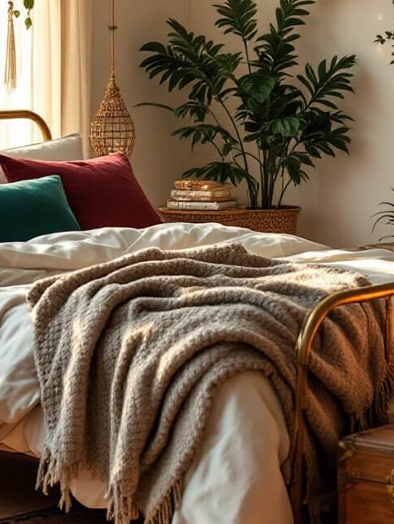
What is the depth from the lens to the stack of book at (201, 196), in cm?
648.4
